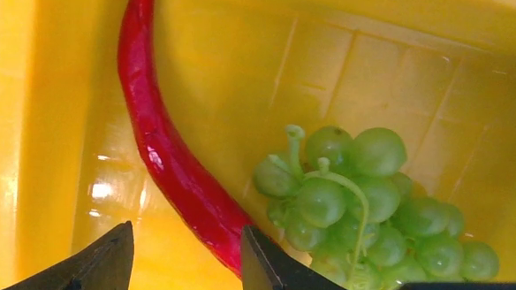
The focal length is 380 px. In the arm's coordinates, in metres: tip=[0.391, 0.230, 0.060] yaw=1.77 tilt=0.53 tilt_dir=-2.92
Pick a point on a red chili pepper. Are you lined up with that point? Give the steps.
Red chili pepper: at (212, 213)
Where the gripper would land: (189, 213)
Gap right in the picture ≈ 0.009 m
Gap up in the picture ≈ 0.000 m
Picture right, in the arm's axes = (cos(yaw), sin(yaw)) = (cos(1.77), sin(1.77)) = (-0.198, 0.980)
Picture up, in the arm's axes = (-sin(yaw), cos(yaw)) = (-0.980, -0.198)
Move = gap right * picture right + gap up * picture up = 0.009 * (-0.198, 0.980) + 0.000 * (-0.980, -0.198) = (-0.002, 0.009) m
Goal = tip + move = (0.391, 0.230) + (-0.002, 0.009) = (0.389, 0.239) m
Distance to move = sqrt((-0.002)^2 + 0.009^2) = 0.009 m
Lined up (within 0.02 m)? 0.009 < 0.02, so yes
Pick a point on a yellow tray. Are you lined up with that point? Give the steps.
Yellow tray: at (422, 54)
Where the gripper would land: (189, 213)
Gap right in the picture ≈ 0.104 m
Gap up in the picture ≈ 0.065 m
Picture right, in the arm's axes = (cos(yaw), sin(yaw)) = (cos(1.77), sin(1.77)) = (-0.198, 0.980)
Picture up, in the arm's axes = (-sin(yaw), cos(yaw)) = (-0.980, -0.198)
Move = gap right * picture right + gap up * picture up = 0.104 * (-0.198, 0.980) + 0.065 * (-0.980, -0.198) = (-0.084, 0.089) m
Goal = tip + move = (0.391, 0.230) + (-0.084, 0.089) = (0.307, 0.319) m
Distance to move = sqrt((-0.084)^2 + 0.089^2) = 0.122 m
Lined up (within 0.02 m)? 0.122 >= 0.02, so no
